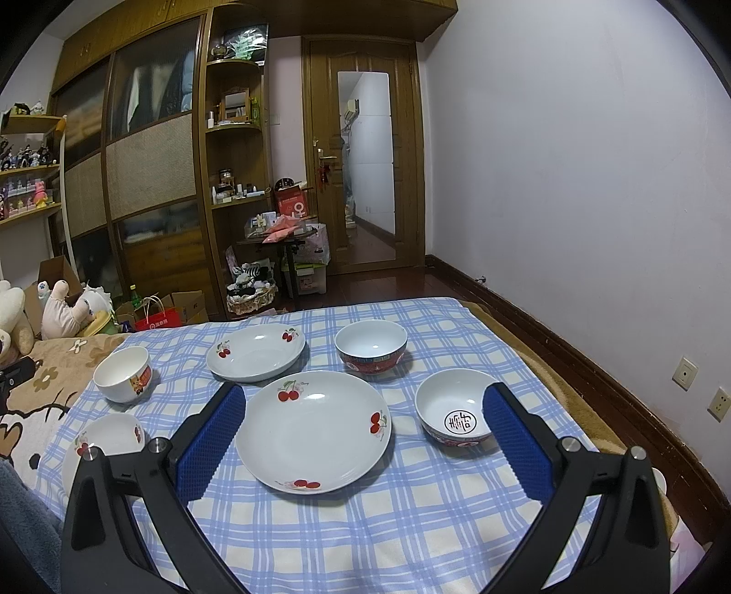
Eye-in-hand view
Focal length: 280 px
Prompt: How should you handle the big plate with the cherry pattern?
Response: Grip the rim gently and keep it level

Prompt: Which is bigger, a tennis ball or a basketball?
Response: A basketball

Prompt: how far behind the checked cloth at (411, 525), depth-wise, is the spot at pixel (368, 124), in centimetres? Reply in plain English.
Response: By about 167 cm.

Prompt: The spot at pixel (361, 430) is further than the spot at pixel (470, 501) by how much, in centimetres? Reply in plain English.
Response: 11 cm behind.

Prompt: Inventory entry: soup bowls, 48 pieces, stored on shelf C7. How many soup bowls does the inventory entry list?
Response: 48 pieces

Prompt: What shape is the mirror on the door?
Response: It is a tall, narrow rectangle.

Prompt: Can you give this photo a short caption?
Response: Dishes laid out on a checked cloth

